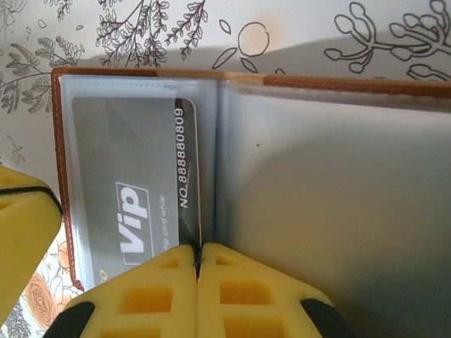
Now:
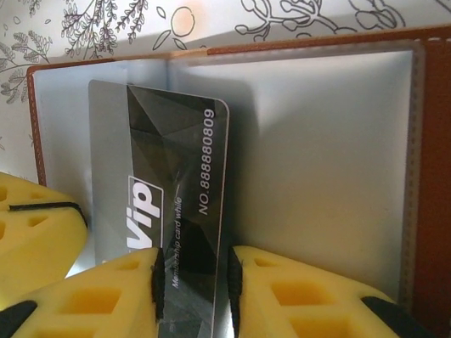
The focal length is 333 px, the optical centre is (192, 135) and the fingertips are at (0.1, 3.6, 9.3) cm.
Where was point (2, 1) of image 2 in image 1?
[25, 2]
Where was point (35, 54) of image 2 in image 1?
[63, 62]
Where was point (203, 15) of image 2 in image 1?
[281, 34]
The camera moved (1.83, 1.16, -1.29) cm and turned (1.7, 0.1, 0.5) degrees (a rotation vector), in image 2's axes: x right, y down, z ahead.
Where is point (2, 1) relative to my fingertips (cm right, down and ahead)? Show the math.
Match in image 1: (25, 2)
Lens distortion: small
Corrected for the turn = (25, 2) rotated by (-1.7, -0.1, -0.5) degrees = (25, 15)
Shift in x = 25 - 2 = 23 px
Pixels from centre = 25 - 192 = -167 px
Depth = (focal length × move right - pixels from centre × move ahead) / shift = (333 × 1.83 - (-167) × (-1.29)) / 23 = (609.39 - 215.43) / 23 = 393.96 / 23 = 17.1 cm
Right of the camera ≈ -9.9 cm
Down from the camera ≈ -7.0 cm
From the fingertips = (right, down, depth) - fingertips = (-9.9, -7.0, 17.1) - (0.1, 3.6, 9.3) = (-10.0, -10.6, 7.8) cm
Would closing now pinch that exact spot? no
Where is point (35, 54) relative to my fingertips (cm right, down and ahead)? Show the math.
Match in image 1: (63, 62)
Lens distortion: small
Corrected for the turn = (63, 62) rotated by (-1.7, -0.1, -0.5) degrees = (63, 73)
Shift in x = 63 - 35 = 28 px
Pixels from centre = 63 - 192 = -129 px
Depth = (focal length × move right - pixels from centre × move ahead) / shift = (333 × 1.83 - (-129) × (-1.29)) / 28 = (609.39 - 166.41) / 28 = 442.98 / 28 = 15.8 cm
Right of the camera ≈ -7.6 cm
Down from the camera ≈ -3.9 cm
From the fingertips = (right, down, depth) - fingertips = (-7.6, -3.9, 15.8) - (0.1, 3.6, 9.3) = (-7.7, -7.5, 6.5) cm
Would closing now pinch that exact spot? no
